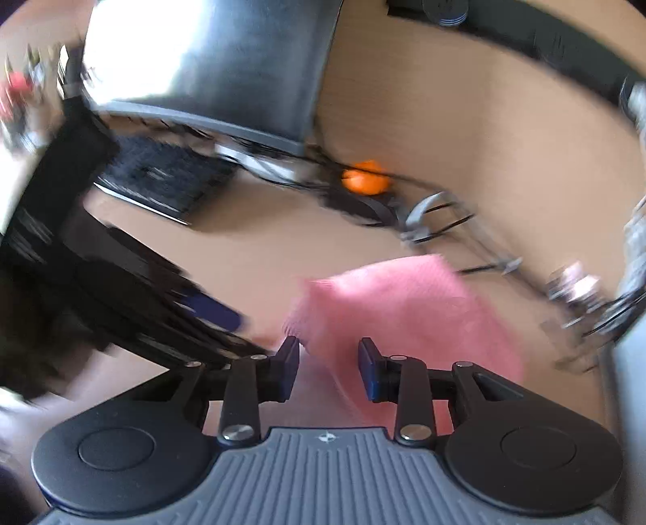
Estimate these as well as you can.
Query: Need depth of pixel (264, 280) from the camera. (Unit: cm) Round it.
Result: 28cm
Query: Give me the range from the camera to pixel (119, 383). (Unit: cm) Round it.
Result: 18cm
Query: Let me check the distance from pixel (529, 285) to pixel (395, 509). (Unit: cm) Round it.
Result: 42cm
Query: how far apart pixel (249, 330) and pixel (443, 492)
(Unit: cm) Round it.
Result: 21cm
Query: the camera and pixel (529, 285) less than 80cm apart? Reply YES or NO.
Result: YES
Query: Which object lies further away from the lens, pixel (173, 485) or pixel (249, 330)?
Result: pixel (249, 330)
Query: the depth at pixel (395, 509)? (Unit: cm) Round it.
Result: 4cm
